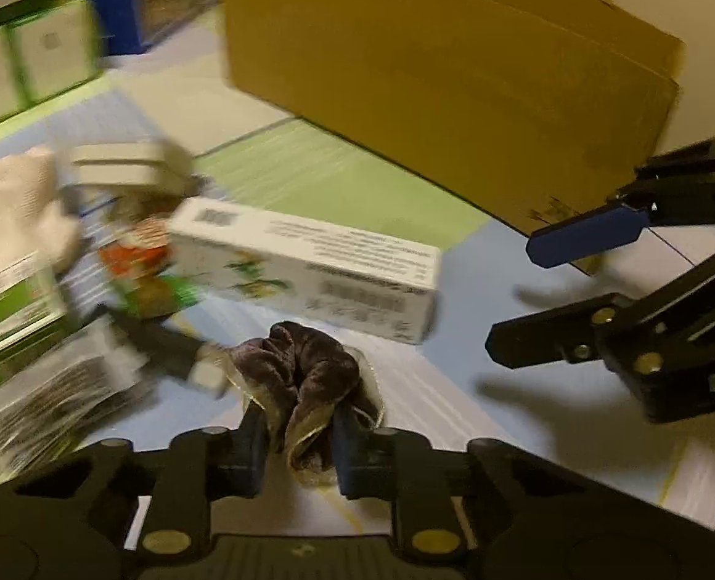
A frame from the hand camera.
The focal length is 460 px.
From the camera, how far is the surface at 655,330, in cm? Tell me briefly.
I'd say 10.5 centimeters.
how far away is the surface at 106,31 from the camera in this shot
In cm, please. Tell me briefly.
Close to 40.7 centimeters.
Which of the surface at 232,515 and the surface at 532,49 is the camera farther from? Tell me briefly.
It's the surface at 532,49.
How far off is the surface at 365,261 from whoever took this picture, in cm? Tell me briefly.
Roughly 19.4 centimeters from the viewpoint.
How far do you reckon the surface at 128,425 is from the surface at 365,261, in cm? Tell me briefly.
It's about 12.3 centimeters.
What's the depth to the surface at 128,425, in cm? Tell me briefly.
It's 17.2 centimeters away.
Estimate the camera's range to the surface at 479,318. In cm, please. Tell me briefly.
23.1 centimeters from the camera.
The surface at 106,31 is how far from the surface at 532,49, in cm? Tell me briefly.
~45.8 centimeters
